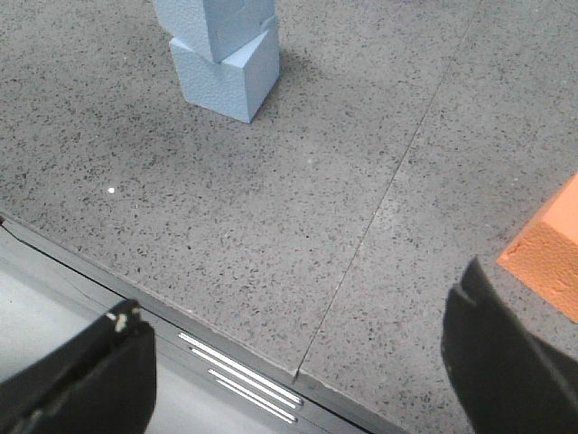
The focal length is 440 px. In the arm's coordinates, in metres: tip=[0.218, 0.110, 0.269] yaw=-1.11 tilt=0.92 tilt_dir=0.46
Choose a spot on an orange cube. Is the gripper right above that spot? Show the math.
Orange cube: pixel (540, 257)
Where the gripper would land: (299, 413)
Gap right in the image ≈ 0.146 m
Gap up in the image ≈ 0.080 m
Image right, in the arm's axes = (cos(yaw), sin(yaw)) = (cos(-1.11), sin(-1.11)) = (0.445, -0.896)
Image up, in the arm's axes = (-sin(yaw), cos(yaw)) = (0.896, 0.445)
Move = gap right × image right + gap up × image up = 0.146 × (0.445, -0.896) + 0.080 × (0.896, 0.445) = (0.137, -0.095) m
New position = tip + move = (0.218, 0.110) + (0.137, -0.095) = (0.355, 0.015) m
Distance to move = √(0.137² + (-0.095)²) = 0.167 m
Lined up (within 0.02 m)? 0.167 ≥ 0.02, so no
